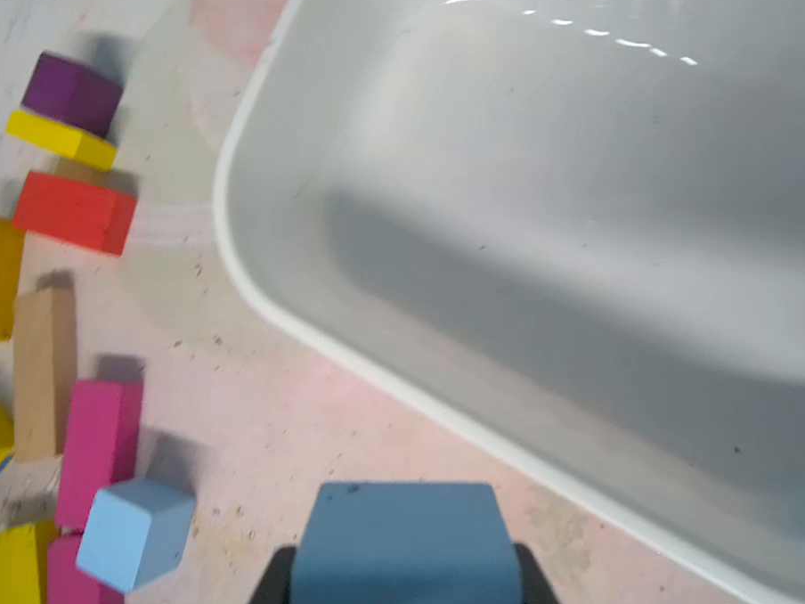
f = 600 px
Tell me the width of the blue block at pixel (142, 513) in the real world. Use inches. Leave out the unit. 1.6
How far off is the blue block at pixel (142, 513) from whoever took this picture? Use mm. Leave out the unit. 246
